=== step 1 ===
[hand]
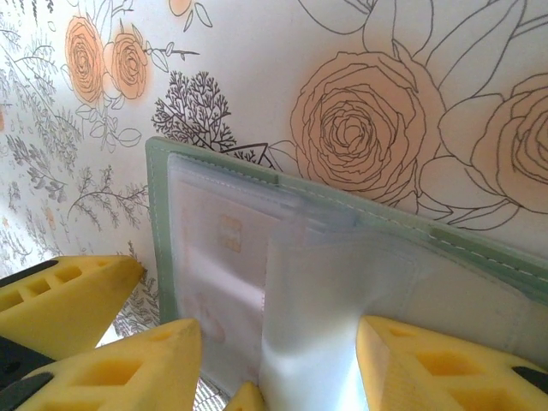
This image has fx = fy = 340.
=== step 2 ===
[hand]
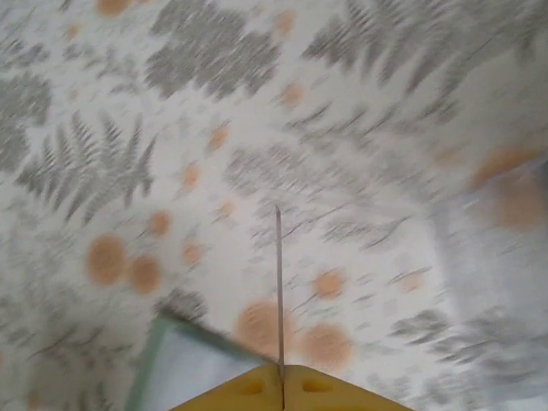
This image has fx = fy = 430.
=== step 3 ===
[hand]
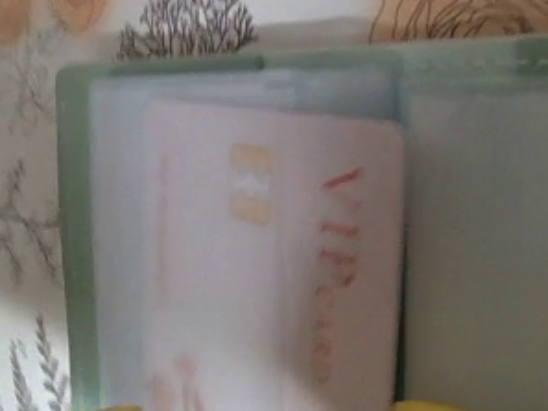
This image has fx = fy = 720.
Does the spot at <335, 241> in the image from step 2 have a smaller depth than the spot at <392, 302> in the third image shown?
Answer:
no
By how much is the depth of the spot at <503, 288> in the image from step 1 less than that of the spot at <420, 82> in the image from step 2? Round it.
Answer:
20 centimeters
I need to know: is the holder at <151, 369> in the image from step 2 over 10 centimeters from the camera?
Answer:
yes
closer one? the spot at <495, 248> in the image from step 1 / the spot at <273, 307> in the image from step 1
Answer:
the spot at <495, 248> in the image from step 1
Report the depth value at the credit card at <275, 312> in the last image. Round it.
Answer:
11 centimeters
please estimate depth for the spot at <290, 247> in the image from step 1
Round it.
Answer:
9 centimeters
